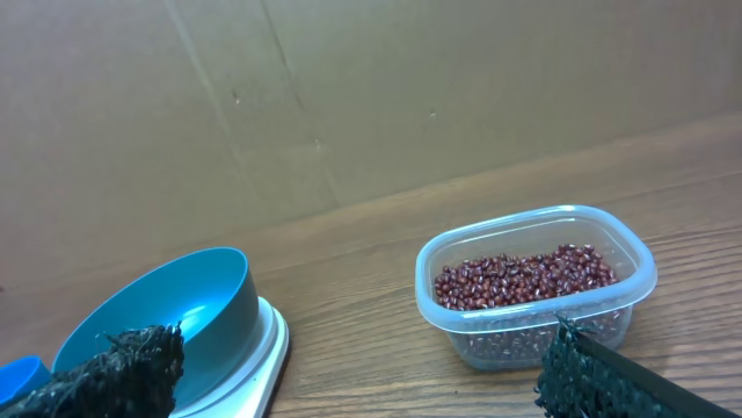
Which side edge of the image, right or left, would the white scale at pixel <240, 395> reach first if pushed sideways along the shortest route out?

left

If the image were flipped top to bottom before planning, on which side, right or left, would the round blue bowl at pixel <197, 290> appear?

left

